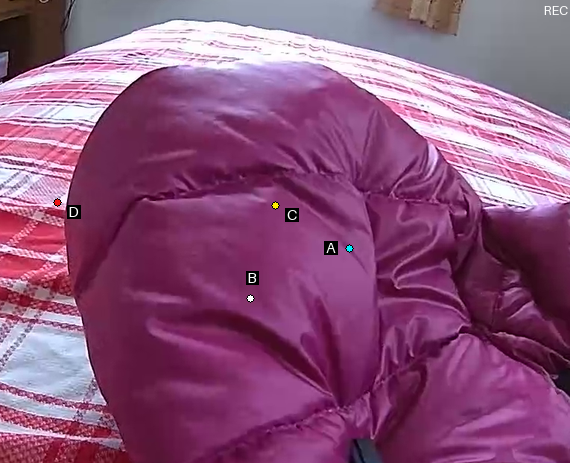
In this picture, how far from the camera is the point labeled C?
4.9 inches
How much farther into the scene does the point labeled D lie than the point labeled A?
6.6 inches
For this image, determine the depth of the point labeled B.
4.2 inches
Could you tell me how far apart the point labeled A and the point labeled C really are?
1.0 inches
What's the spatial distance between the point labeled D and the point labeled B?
9.8 inches
